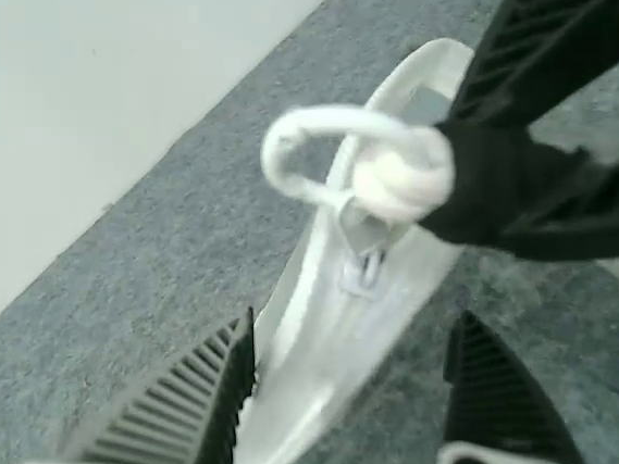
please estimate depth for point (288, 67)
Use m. 0.66
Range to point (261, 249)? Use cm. 41
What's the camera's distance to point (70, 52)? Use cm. 51
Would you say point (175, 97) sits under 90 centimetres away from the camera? yes
